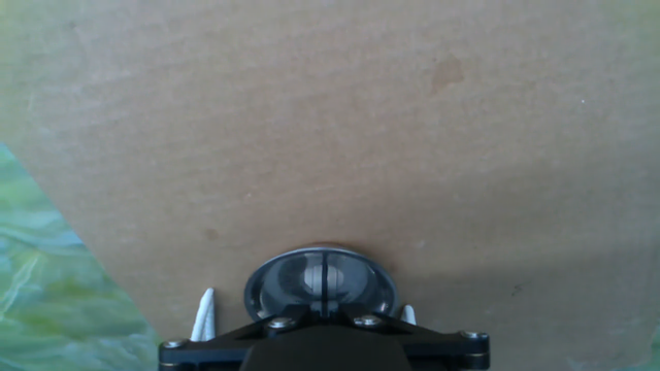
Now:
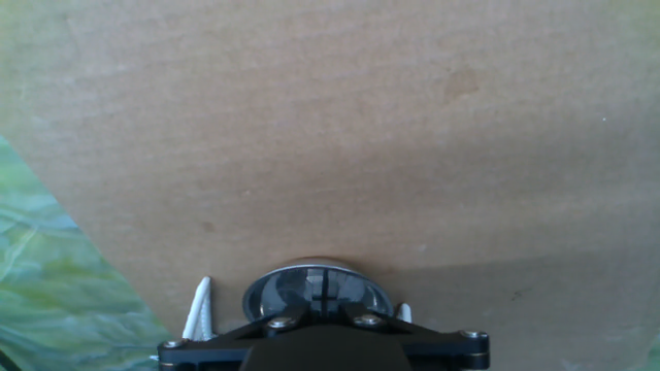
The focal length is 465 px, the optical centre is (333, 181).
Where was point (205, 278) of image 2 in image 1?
[209, 290]
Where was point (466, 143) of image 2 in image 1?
[456, 132]
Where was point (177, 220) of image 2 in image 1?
[180, 228]
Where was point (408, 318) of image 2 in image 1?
[411, 319]
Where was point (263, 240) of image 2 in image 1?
[265, 245]
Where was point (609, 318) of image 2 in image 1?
[610, 310]
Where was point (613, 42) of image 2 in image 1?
[584, 26]
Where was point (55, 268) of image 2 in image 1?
[57, 289]
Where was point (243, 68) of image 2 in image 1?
[242, 68]
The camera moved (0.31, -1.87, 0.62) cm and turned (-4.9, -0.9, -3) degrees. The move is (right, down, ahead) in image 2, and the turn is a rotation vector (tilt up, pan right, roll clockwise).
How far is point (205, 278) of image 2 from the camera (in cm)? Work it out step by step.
Same point in image 1: (209, 290)
Lens distortion: small
With the camera's turn undone = (209, 290) rotated by (4.9, 0.9, 3) degrees = (214, 242)
Disparity in y = 242 - 278 = -36 px
Pixels from centre = 242 - 181 = 61 px
Depth = (focal length × move down - pixels from centre × move ahead) / disparity = (465 × (-1.87) - 61 × 0.62) / (-36) = (-869.55 - 37.82) / (-36) = -907.37 / (-36) = 25.2 cm
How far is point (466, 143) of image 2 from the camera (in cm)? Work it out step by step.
Same point in image 1: (456, 132)
Lens distortion: small
With the camera's turn undone = (456, 132) rotated by (4.9, 0.9, 3) degrees = (469, 98)
Disparity in y = 98 - 143 = -45 px
Pixels from centre = 98 - 181 = -83 px
Depth = (focal length × move down - pixels from centre × move ahead) / disparity = (465 × (-1.87) - (-83) × 0.62) / (-45) = (-869.55 - (-51.46)) / (-45) = -818.09 / (-45) = 18.2 cm
